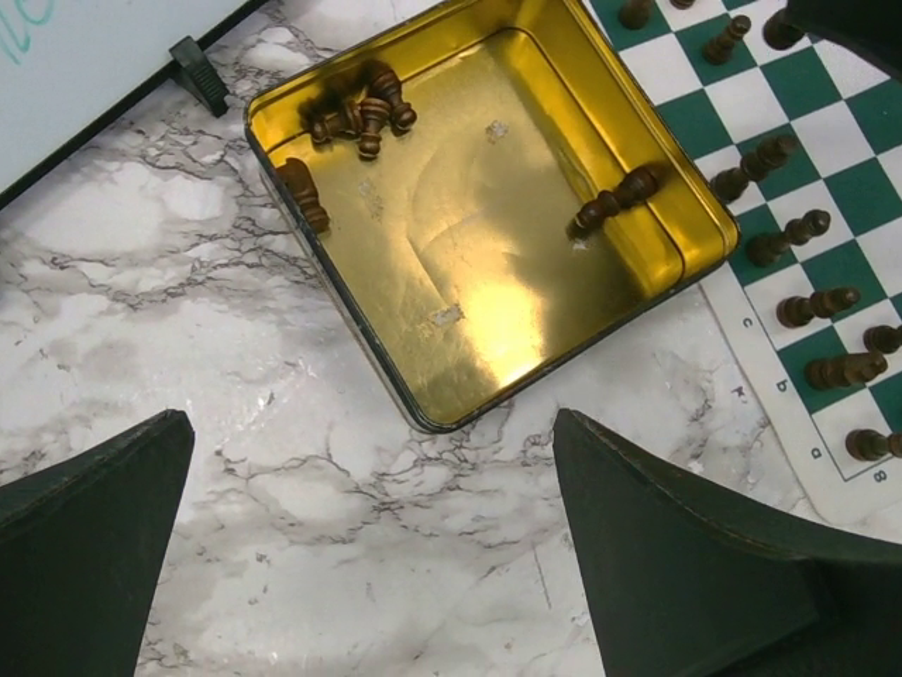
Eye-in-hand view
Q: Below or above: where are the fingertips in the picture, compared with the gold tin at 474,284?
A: below
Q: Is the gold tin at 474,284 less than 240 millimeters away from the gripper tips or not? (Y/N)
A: Y
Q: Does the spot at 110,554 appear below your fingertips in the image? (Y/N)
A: Y
